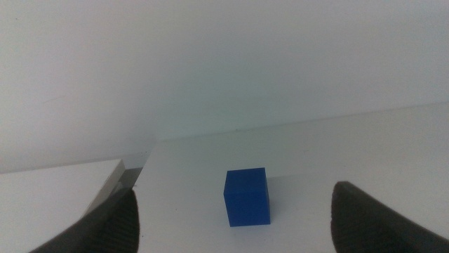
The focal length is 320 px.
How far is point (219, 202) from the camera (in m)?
0.44
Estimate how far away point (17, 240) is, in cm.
43.9
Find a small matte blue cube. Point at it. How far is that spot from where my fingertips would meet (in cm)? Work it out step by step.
Where the fingertips would meet: at (234, 209), depth ≈ 11.9 cm
Small matte blue cube: at (247, 199), depth ≈ 37.3 cm
Ahead = object depth - fingertip depth = 37.3 - 11.9 = 25.4 cm
Right of the fingertips ≈ 2.3 cm
Down from the fingertips ≈ 5.5 cm
Straight-line distance = √(ahead² + right² + down²) = √(25.4² + 2.3² + 5.5²) = 26.1 cm
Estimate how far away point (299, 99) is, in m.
0.61
